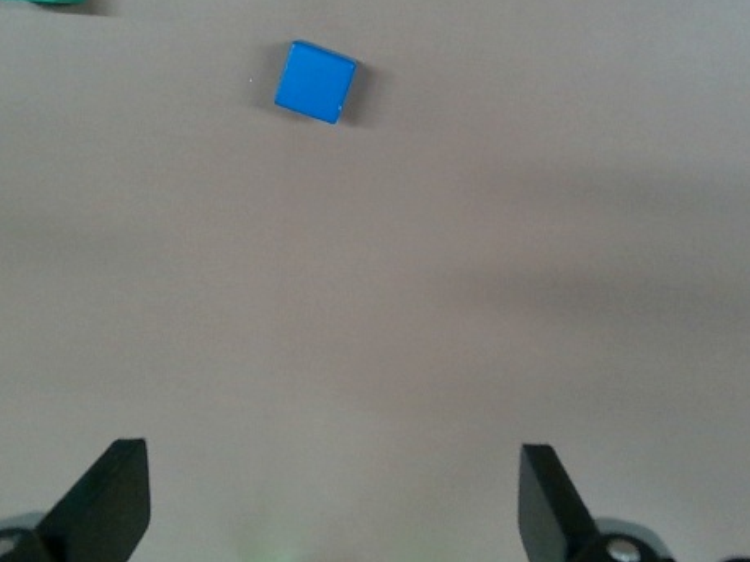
### For my lab report, what is the width of the small bright-blue matte cube at pixel <316, 79>?
0.049 metres

### At what distance from the camera does the small bright-blue matte cube at pixel <316, 79> appear?
0.474 metres

